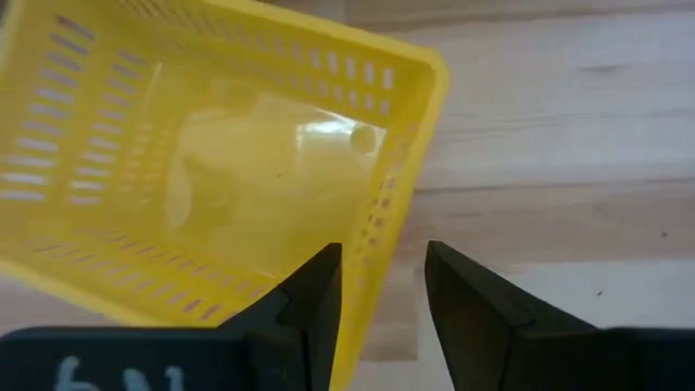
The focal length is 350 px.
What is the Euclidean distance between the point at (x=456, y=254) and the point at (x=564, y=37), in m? approx. 0.13 metres
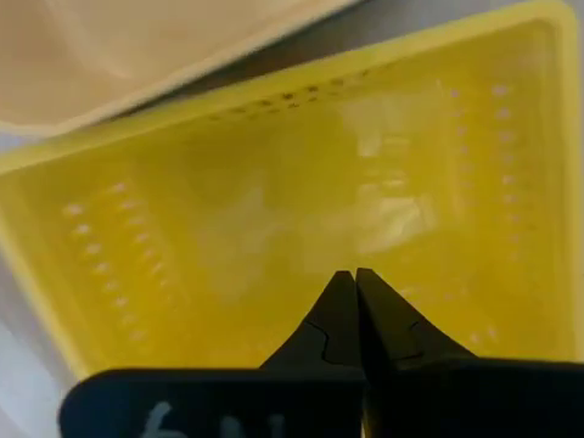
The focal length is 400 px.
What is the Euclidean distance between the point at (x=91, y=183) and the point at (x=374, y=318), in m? approx. 0.12 metres
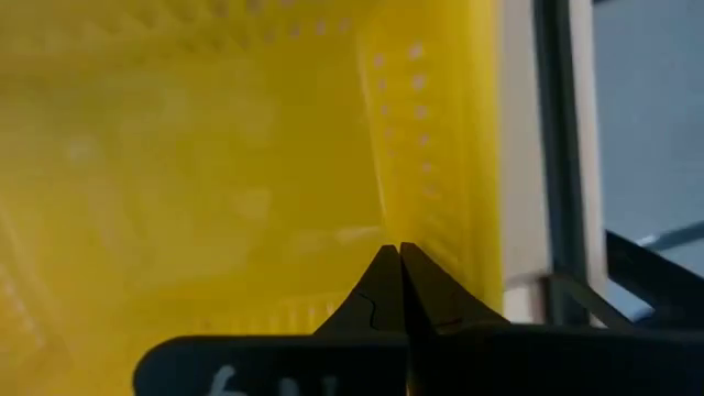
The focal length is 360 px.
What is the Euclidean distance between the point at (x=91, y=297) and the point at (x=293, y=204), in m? approx. 0.09 metres
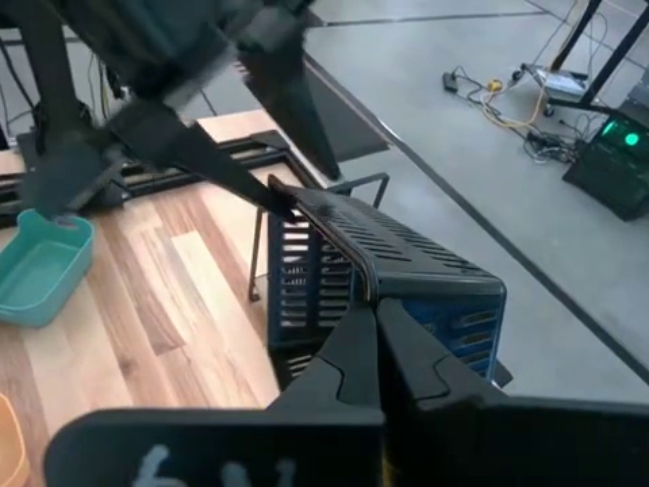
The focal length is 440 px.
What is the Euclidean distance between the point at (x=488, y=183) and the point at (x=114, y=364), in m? approx. 2.40 metres
